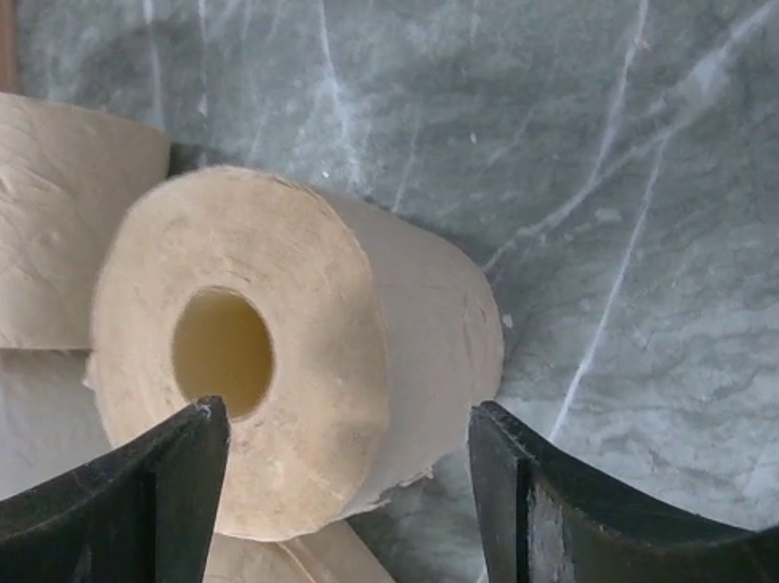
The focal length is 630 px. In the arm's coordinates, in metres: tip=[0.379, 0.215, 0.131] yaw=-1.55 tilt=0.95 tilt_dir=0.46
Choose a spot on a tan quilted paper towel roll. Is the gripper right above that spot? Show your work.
Tan quilted paper towel roll: at (340, 325)
Where the gripper would land: (399, 397)
Offset right in the image ≈ -0.013 m
Offset up in the image ≈ 0.019 m
Image right, in the arm's axes = (cos(yaw), sin(yaw)) = (cos(-1.55), sin(-1.55)) = (0.021, -1.000)
Image up, in the arm's axes = (-sin(yaw), cos(yaw)) = (1.000, 0.021)
Move = offset right · image right + offset up · image up = -0.013 · (0.021, -1.000) + 0.019 · (1.000, 0.021) = (0.019, 0.013) m
Goal = tip + move = (0.379, 0.215) + (0.019, 0.013) = (0.398, 0.228) m
Length of the move = √(0.019² + 0.013²) = 0.023 m
Lined up (within 0.02 m)? 0.023 ≥ 0.02, so no
